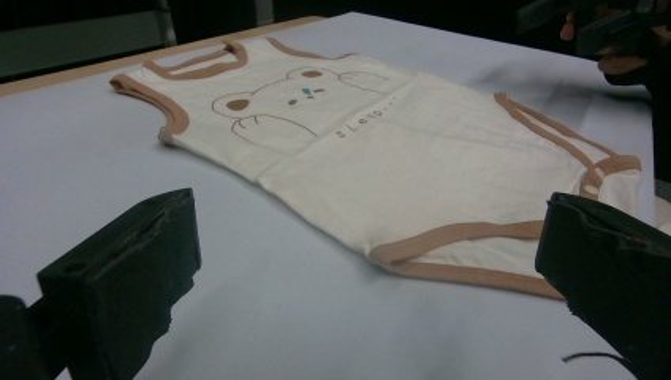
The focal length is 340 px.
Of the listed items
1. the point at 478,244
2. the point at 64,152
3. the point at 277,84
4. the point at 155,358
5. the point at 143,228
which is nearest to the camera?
the point at 143,228

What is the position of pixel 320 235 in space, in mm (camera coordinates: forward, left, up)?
(197, 9, -25)

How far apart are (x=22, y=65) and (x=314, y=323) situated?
6.070ft

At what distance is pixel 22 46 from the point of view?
1.364 metres

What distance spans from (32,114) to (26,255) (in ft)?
0.606

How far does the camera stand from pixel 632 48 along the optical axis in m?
0.351

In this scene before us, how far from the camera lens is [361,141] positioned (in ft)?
0.914

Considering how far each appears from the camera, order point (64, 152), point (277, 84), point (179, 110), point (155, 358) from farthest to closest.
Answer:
1. point (277, 84)
2. point (179, 110)
3. point (64, 152)
4. point (155, 358)

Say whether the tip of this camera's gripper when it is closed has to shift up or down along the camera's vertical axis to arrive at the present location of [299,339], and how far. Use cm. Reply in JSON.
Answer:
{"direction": "down", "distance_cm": 5.7}

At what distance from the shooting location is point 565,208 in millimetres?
77

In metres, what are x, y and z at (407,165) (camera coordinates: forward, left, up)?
(0.254, -0.053, 0.018)

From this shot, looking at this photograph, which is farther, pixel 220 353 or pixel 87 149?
pixel 87 149

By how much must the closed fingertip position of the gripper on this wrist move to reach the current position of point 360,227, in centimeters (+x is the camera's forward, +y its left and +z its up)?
(8.8, -0.5, -1.4)

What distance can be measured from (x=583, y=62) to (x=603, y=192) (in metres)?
0.358

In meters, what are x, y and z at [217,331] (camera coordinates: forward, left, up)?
(0.149, 0.051, -0.061)

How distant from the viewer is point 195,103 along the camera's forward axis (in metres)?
0.323

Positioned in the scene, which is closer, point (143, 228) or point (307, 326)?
point (143, 228)

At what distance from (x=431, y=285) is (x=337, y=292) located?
47mm

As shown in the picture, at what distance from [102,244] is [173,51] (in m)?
0.537

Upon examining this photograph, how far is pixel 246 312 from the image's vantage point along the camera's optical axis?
0.157 m

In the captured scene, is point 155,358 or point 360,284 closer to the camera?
point 155,358

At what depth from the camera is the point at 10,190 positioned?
0.703 feet

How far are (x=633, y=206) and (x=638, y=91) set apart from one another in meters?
0.276

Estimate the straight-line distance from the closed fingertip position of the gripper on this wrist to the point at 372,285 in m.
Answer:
0.070

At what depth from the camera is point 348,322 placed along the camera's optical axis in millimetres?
155

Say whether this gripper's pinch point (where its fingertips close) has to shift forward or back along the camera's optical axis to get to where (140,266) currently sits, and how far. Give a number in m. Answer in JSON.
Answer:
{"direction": "back", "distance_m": 0.049}

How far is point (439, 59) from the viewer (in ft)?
1.523
